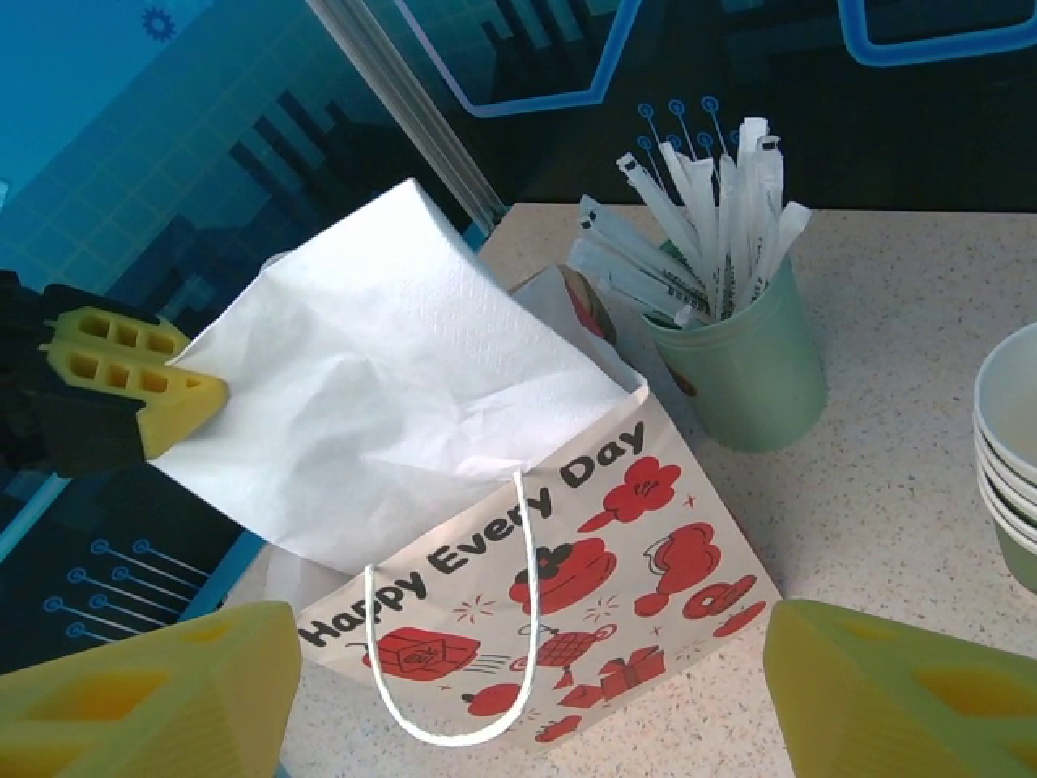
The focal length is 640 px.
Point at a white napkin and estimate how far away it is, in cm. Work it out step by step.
Pixel: (394, 384)
Edges: (249, 287), (469, 505)
Size in pixels = √((469 − 249)² + (505 − 287)²) = 310 px
Physical size ≈ 12.7 cm
Distance = focal length × physical size / size in pixels = 640 × 12.7 / 310 = 26.2 cm
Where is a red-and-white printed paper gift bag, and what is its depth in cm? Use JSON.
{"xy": [653, 579], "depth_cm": 35.0}
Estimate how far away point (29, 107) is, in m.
0.592
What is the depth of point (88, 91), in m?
0.618
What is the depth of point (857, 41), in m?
0.473
